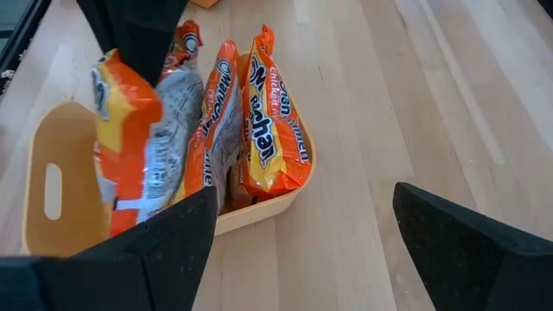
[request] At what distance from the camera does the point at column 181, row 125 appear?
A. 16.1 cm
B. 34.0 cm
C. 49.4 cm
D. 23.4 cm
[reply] A
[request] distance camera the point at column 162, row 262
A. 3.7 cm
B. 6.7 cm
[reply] B
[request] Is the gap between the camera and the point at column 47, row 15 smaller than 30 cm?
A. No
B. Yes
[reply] A
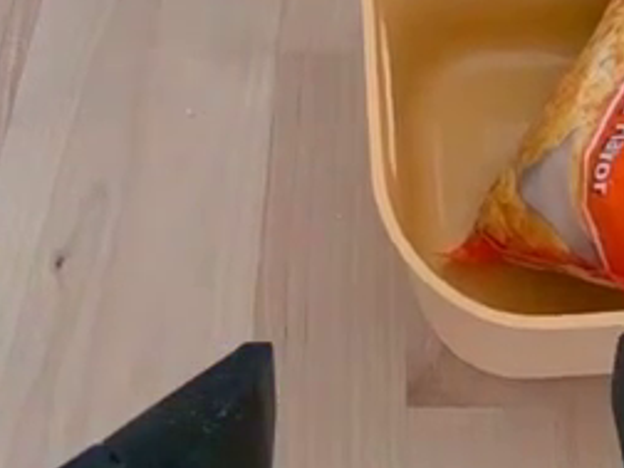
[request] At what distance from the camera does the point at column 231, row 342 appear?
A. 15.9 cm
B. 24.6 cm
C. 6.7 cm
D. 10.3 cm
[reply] B
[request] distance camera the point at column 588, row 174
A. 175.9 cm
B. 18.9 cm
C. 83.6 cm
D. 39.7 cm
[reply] B
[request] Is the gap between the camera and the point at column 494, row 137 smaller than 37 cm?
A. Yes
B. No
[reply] A
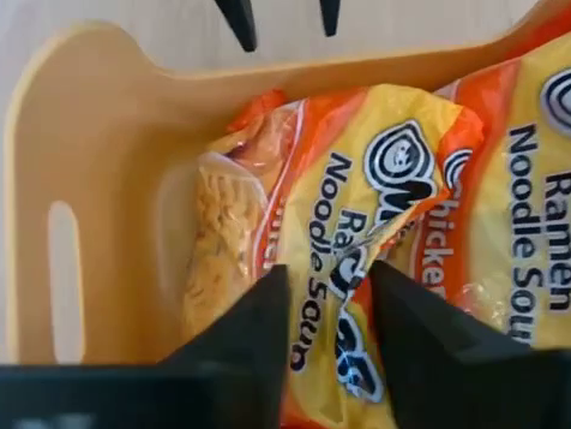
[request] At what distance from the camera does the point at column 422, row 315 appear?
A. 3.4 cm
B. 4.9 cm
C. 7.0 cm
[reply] C
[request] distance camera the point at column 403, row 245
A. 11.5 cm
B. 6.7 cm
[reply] A
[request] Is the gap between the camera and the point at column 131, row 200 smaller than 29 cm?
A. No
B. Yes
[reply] B
